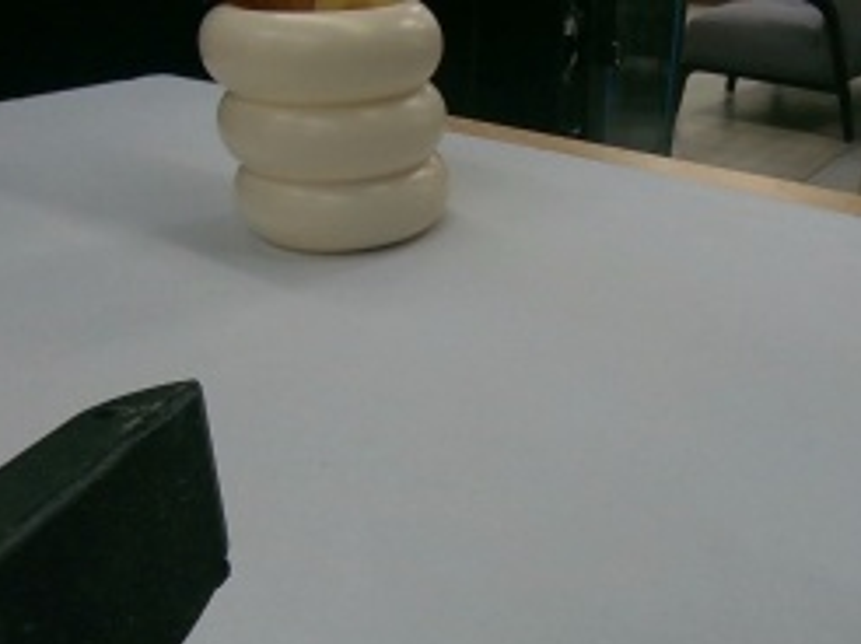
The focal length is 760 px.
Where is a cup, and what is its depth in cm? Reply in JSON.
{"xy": [327, 134], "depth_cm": 31.6}
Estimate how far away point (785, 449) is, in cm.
23.5
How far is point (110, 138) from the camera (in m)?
0.504
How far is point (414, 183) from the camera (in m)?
0.348
